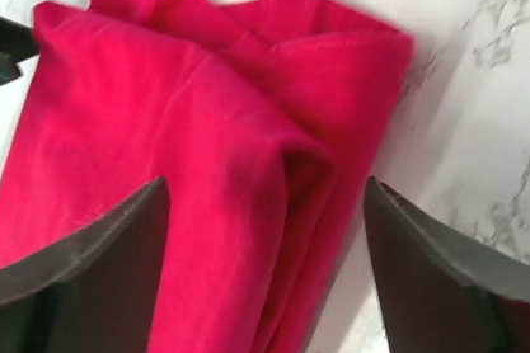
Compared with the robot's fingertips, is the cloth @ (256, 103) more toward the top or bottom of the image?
Top

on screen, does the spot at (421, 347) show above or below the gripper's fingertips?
Below

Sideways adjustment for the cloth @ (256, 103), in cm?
Left by 0.3 cm

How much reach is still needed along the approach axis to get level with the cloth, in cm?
~3.3 cm

